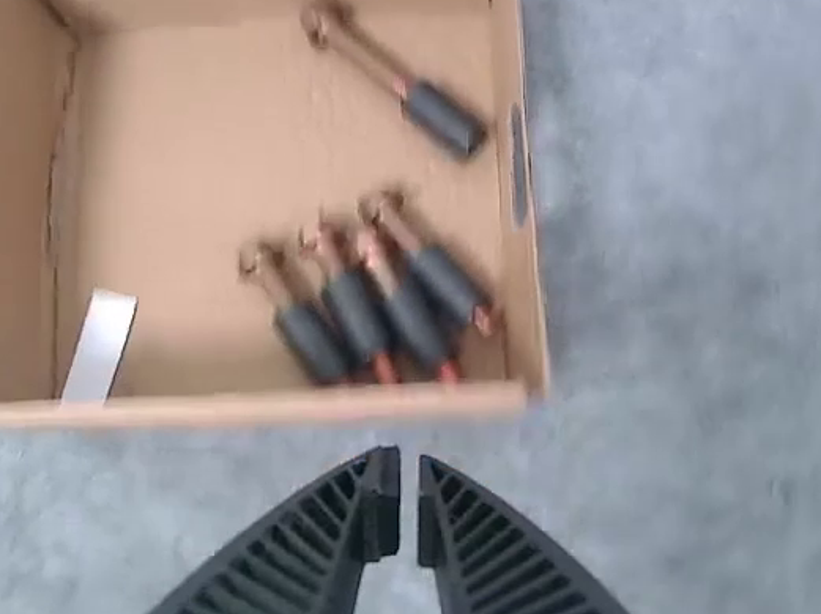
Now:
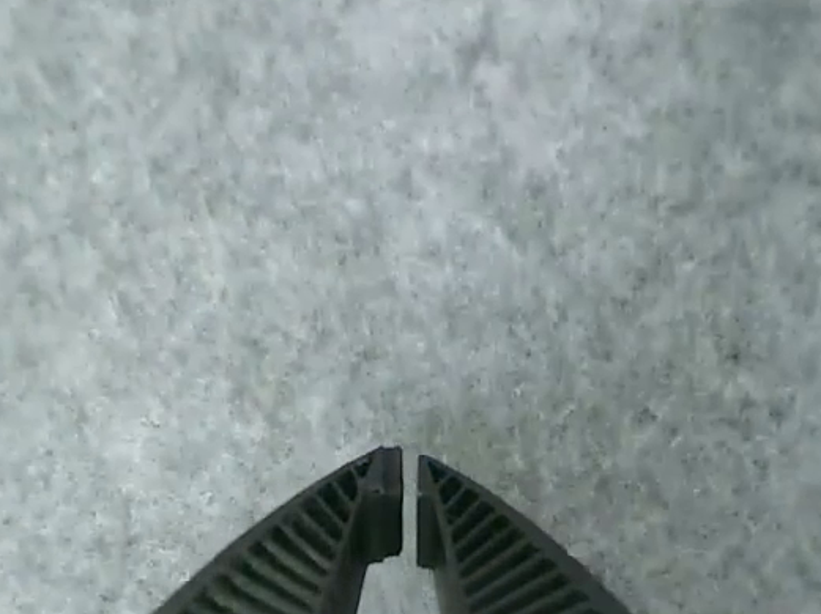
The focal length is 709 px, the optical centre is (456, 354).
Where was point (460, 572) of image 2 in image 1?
on the gripper
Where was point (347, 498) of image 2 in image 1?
on the gripper
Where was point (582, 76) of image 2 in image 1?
out of view
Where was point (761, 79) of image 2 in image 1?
out of view
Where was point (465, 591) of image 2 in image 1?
on the gripper
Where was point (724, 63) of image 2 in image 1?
out of view
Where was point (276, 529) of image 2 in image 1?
on the gripper
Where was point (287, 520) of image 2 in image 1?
on the gripper
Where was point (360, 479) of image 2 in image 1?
on the gripper
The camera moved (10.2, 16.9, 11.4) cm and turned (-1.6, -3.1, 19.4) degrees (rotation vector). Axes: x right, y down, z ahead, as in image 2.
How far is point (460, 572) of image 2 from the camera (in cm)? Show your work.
Same point in image 1: it moves with the camera, so can't triangulate
Depth ≈ 10.1 cm
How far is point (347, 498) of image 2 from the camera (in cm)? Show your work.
Same point in image 1: it moves with the camera, so can't triangulate
Depth ≈ 11.5 cm
